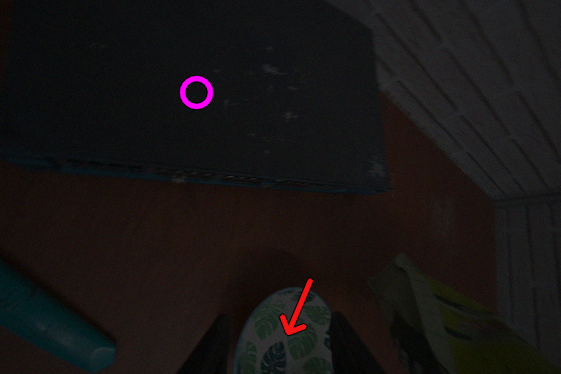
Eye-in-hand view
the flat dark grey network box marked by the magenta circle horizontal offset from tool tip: Left: 9.1 centimetres.
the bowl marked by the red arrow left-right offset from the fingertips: Right: 0.8 centimetres.
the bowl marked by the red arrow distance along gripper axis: 10.9 centimetres.
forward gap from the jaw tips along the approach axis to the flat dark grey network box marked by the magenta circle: 18.8 centimetres.
